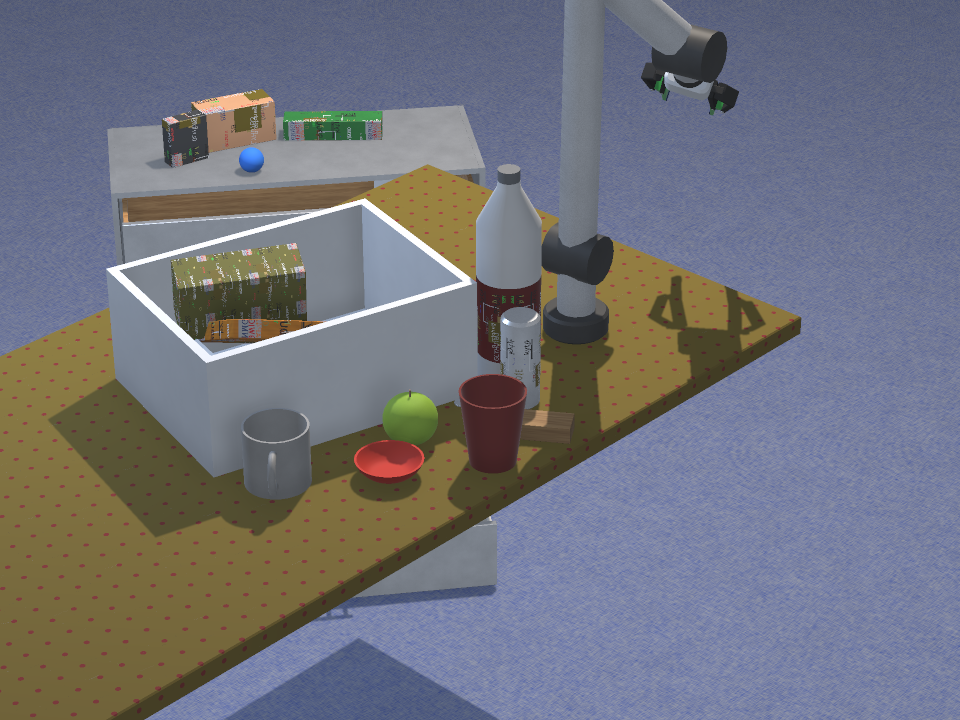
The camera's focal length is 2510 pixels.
Question: Give the depth of the can near [522, 349] relative to the camera. Use m.
Answer: 3.32

Question: How far back from the lens is the spot at [290, 303]? Use m.
Answer: 3.35

Question: Which one's nearer, the spot at [234, 668] or the bowl near [389, 461]?
Answer: bowl near [389, 461]

